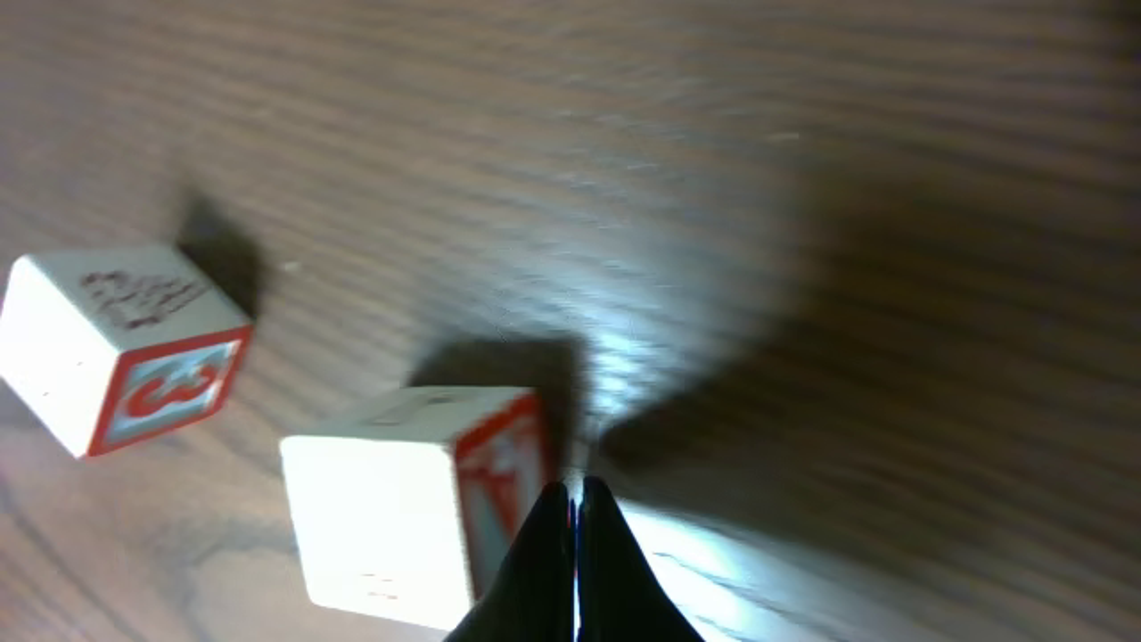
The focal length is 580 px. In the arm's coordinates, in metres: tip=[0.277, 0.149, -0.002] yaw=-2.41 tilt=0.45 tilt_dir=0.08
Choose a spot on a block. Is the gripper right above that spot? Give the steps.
Block: at (125, 332)
Where the gripper would land: (588, 499)
Gap right in the picture ~ -0.084 m
Gap up in the picture ~ 0.029 m
Picture right, in the arm's axes = (cos(yaw), sin(yaw)) = (cos(-2.41), sin(-2.41)) = (-0.744, -0.668)
Picture up, in the arm's axes = (-sin(yaw), cos(yaw)) = (0.668, -0.744)
Move = gap right * picture right + gap up * picture up = -0.084 * (-0.744, -0.668) + 0.029 * (0.668, -0.744) = (0.082, 0.035) m
Target = tip + move = (0.277, 0.149) + (0.082, 0.035) = (0.359, 0.184) m
Length of the move = sqrt(0.082**2 + 0.035**2) = 0.089 m
Lined up (within 0.02 m)? 0.089 >= 0.02, so no
